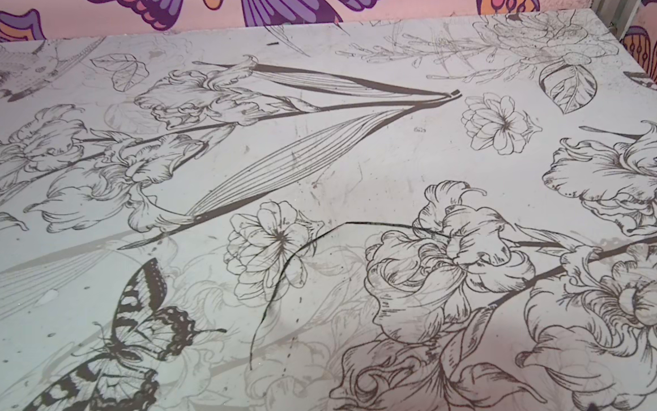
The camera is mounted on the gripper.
Operator: The spot at (345,263): less than 13 cm from camera?
Robot: nope
Operator: Depth estimate for the spot at (556,376), please. Answer in a sentence.
Robot: Relative to the camera, the spot at (556,376) sits at a depth of 15.7 cm.
Operator: Estimate, in the real 3D scene, the distance from the spot at (530,70) to the spot at (268,334). Answer in a sentence.
Robot: A straight line from the spot at (530,70) to the spot at (268,334) would be 28.1 cm long.
Operator: I need the actual distance from the spot at (382,159) to the spot at (556,376), not the on-screen one. Answer in a sentence.
Robot: The spot at (382,159) and the spot at (556,376) are 15.9 cm apart.
Operator: What's farther from the viewpoint: the spot at (382,159) or the spot at (536,268)? Answer in a sentence.
Robot: Looking at the spot at (382,159) and the spot at (536,268), the one further back is the spot at (382,159).
Operator: how much deeper in the frame is the spot at (530,70) than the spot at (268,334)
Answer in a sentence.
Robot: Relative to the camera, the spot at (530,70) is deeper than the spot at (268,334) by 10.9 cm.
Operator: what is distance of the spot at (606,359) to the camera
Answer in a sentence.
Robot: From where the picture was taken, the spot at (606,359) is about 15.7 cm away.
Operator: Judging from the image, how far is the spot at (345,263) from the spot at (606,359)? Answer in a sentence.
Robot: The spot at (606,359) lies at a distance from the spot at (345,263) of about 13.7 cm.
